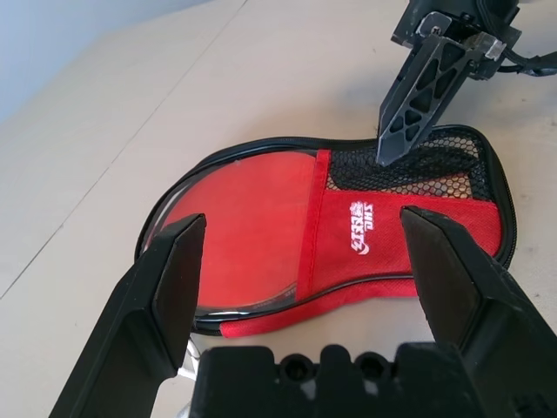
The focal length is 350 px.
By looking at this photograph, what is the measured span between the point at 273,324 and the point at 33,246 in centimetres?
32.9

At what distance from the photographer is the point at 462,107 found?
287 millimetres

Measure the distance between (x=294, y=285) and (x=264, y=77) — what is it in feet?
1.064

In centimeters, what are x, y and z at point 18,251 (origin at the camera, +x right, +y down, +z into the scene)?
(-30.3, 4.7, 39.7)

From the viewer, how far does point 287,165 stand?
308 mm

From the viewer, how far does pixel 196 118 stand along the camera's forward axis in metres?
0.450

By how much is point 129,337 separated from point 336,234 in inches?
6.90

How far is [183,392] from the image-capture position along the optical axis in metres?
0.213

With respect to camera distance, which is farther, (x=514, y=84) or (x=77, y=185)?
(x=77, y=185)

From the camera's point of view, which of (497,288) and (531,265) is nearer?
(497,288)

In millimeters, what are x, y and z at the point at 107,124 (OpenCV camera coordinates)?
(-276, -140, 552)

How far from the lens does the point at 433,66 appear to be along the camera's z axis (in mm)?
205

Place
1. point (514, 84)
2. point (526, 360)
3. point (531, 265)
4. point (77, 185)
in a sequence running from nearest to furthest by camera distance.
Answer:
point (526, 360), point (531, 265), point (514, 84), point (77, 185)

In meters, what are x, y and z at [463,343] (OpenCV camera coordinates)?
(0.043, 0.031, 0.079)

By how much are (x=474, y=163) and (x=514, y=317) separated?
186 mm

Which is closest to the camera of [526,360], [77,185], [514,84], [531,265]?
[526,360]

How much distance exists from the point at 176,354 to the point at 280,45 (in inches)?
19.55

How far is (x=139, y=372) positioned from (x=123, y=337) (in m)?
0.012

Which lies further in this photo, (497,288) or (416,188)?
(416,188)

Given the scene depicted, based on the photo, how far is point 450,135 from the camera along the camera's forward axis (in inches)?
9.69

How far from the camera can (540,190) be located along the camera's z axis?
216 millimetres

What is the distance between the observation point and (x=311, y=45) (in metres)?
0.464

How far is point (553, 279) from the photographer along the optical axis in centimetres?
18.1
